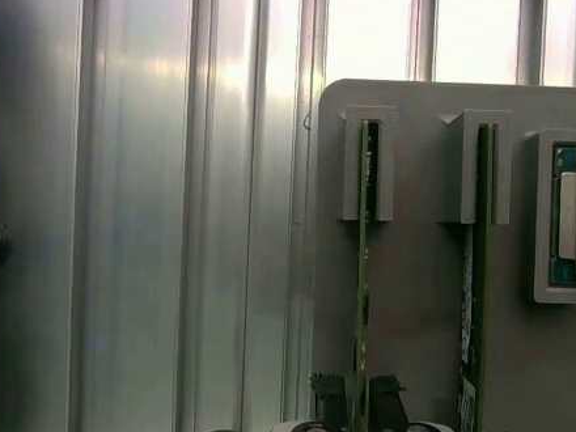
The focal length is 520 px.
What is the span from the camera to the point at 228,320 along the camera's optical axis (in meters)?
0.190

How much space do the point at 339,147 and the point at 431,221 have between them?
0.136 feet

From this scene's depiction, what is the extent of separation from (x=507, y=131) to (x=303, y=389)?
0.114 metres

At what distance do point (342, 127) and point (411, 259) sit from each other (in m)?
0.052

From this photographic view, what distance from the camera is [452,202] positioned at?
0.165 meters

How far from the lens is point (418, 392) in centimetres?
17.5

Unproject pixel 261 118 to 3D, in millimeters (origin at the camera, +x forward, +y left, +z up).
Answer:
(190, 9, 35)

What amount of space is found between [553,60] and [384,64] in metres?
0.062

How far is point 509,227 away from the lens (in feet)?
0.569

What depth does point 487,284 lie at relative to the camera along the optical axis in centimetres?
15.2

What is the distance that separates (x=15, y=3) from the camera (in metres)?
0.196

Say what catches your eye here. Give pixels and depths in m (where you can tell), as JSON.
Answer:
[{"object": "grey holder", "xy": [415, 303], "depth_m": 0.177}, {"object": "slatted aluminium table", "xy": [181, 170], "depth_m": 0.192}, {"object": "ram", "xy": [363, 265]}]

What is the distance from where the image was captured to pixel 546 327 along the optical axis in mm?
173

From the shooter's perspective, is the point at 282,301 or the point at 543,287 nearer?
the point at 543,287

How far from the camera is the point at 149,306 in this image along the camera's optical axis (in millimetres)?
193

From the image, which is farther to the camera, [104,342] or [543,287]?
[104,342]

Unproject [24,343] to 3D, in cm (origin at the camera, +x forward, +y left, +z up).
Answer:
(19.5, 9.6, -4.7)
